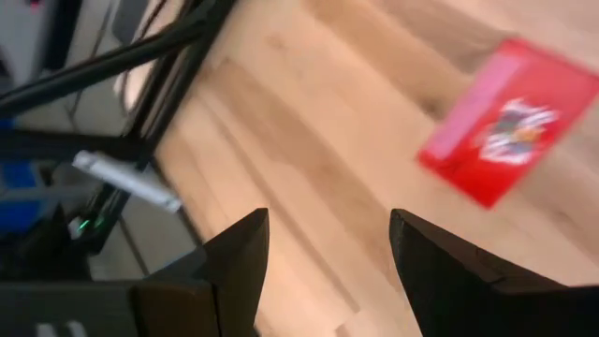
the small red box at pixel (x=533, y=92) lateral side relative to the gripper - right
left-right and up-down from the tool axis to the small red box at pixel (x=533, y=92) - right by 9.1 cm, then up by 4.2 cm
